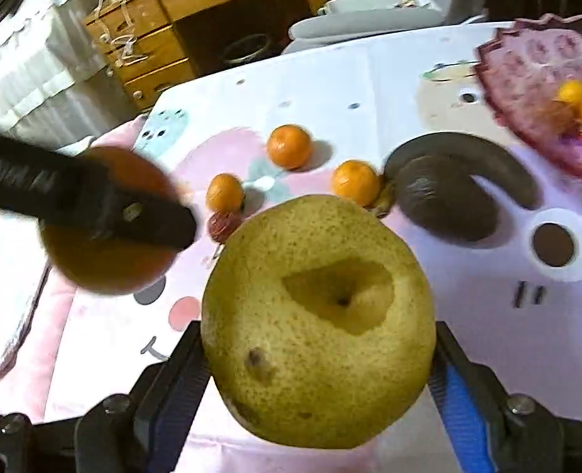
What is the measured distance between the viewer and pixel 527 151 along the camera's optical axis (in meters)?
0.30

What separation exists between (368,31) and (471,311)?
421 mm

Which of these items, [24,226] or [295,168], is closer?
[295,168]

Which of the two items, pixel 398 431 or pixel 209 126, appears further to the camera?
pixel 209 126

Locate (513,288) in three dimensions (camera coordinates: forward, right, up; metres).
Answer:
(0.239, 0.157, -0.038)

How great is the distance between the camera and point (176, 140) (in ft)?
1.59

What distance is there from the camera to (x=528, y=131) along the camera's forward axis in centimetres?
27.1

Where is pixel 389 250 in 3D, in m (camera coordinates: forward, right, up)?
(0.100, 0.026, -0.004)

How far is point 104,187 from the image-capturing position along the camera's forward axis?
8.7 cm

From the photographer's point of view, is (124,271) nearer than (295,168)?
Yes

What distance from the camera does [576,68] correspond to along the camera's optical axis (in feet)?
0.98

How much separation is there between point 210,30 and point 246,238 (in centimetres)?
162.1

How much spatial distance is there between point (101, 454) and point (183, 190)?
378mm

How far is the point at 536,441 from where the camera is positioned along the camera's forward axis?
59 mm

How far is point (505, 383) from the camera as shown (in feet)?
0.68

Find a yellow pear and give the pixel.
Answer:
(318, 321)

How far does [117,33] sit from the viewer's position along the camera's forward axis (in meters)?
1.19

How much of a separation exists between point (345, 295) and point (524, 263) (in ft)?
0.71
